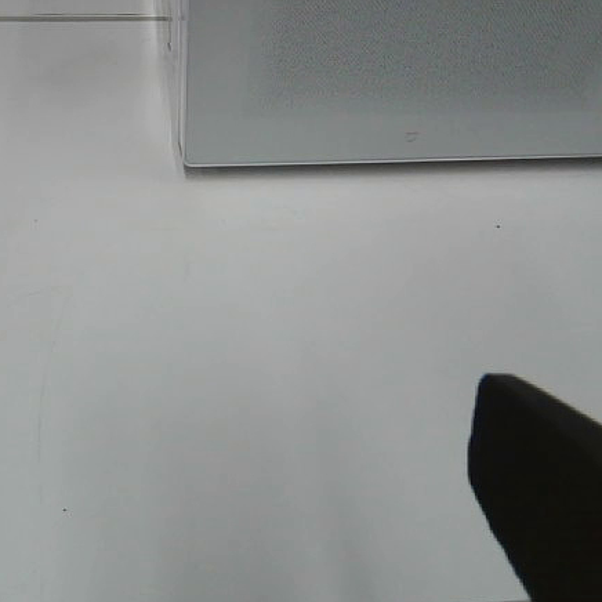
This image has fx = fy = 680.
What's the forward offset of the microwave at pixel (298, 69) from the fingertips along the tool axis?
a. 20.8 cm
b. 11.1 cm
c. 38.8 cm
Answer: c. 38.8 cm
In the wrist camera image, what side-to-side and up-down translation aligns the tool tip with the microwave?
a. right: 7.1 cm, up: 3.9 cm
b. left: 7.1 cm, up: 3.9 cm
c. right: 7.1 cm, down: 3.9 cm
d. left: 7.1 cm, down: 3.9 cm
Answer: a. right: 7.1 cm, up: 3.9 cm
